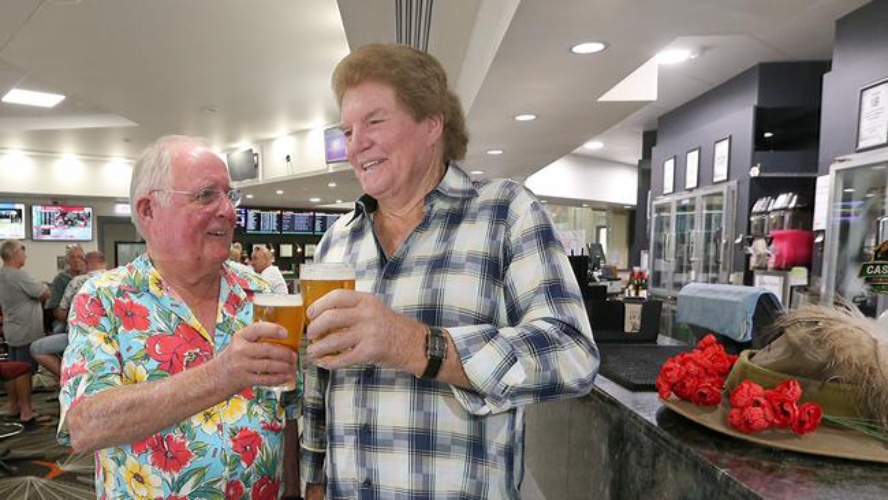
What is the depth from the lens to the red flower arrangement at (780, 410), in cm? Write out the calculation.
Edges: (728, 412), (823, 415)
Physical size across the view ≈ 21.0 cm
Size in the image = √((823 − 728)² + (415 − 412)²) = 95 px
Focal length ≈ 510 px
Depth = focal length × physical size ÷ size in the image = 510 × 21.0 ÷ 95 = 112.7 cm
